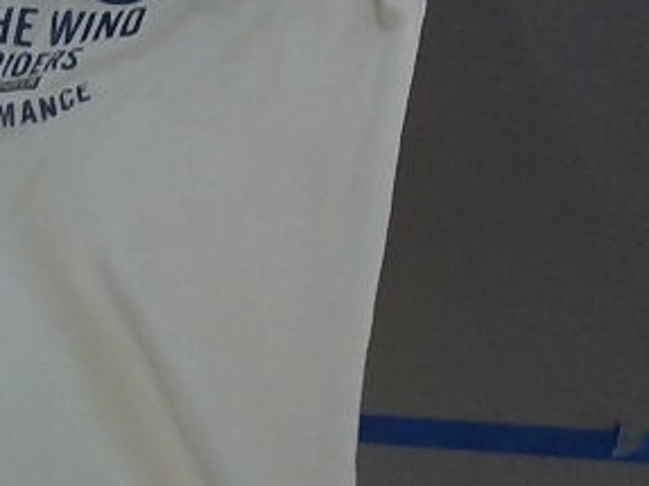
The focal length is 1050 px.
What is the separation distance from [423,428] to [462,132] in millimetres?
107

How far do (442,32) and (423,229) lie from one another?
2.92 inches

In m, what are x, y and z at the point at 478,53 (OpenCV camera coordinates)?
(0.057, -0.071, 0.388)

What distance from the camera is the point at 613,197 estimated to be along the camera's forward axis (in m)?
0.380

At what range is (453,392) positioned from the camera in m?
0.382

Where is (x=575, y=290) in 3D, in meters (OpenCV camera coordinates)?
(0.088, 0.016, 0.379)

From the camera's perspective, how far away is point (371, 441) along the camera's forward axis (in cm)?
38.4

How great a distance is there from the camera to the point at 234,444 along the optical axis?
0.365 m

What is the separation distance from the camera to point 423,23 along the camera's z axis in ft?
1.281

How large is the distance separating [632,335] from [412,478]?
9.1 centimetres

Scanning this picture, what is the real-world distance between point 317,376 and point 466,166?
9.3 cm

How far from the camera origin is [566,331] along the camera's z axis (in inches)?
14.92

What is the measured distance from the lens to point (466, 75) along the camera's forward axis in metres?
0.388

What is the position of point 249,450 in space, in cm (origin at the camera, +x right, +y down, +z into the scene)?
(-2.6, 7.1, 36.5)

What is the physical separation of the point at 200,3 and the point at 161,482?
0.178 metres

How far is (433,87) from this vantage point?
1.277ft

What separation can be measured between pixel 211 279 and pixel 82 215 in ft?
0.179

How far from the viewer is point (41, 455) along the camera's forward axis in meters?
0.374
